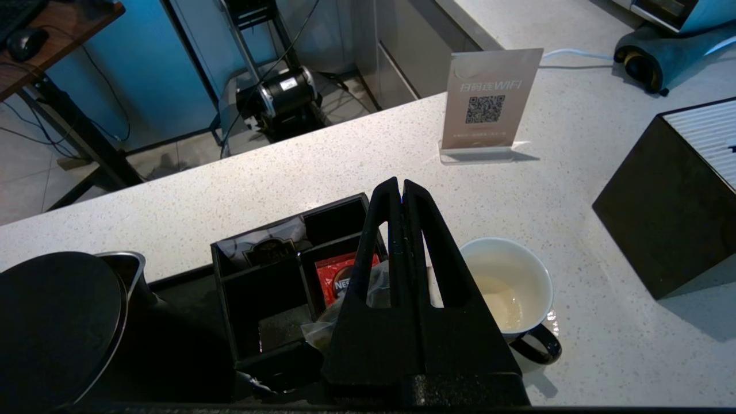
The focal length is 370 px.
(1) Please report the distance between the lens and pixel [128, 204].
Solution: About 21 in
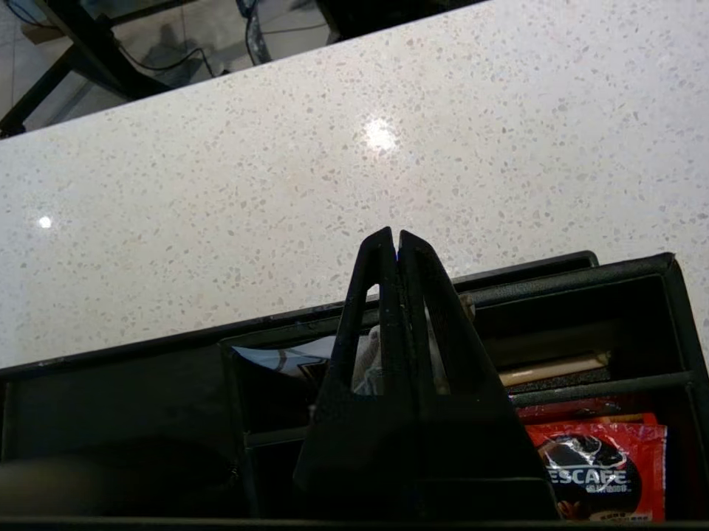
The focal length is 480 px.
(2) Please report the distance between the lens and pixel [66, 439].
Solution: About 11 in
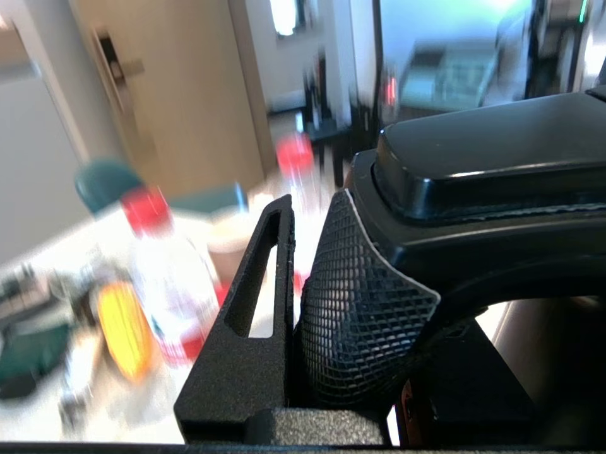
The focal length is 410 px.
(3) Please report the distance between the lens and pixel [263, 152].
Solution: About 127 in
